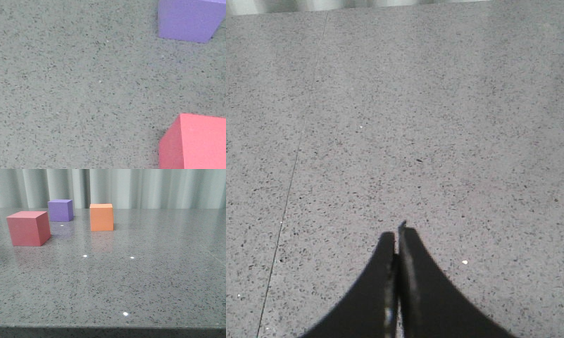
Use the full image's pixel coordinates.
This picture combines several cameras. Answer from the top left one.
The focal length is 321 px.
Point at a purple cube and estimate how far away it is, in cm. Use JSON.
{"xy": [194, 12], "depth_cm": 35.5}
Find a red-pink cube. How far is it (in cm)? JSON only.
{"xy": [210, 156], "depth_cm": 25.2}
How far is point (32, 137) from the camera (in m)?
0.314
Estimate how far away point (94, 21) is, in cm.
39.4
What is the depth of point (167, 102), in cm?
34.7
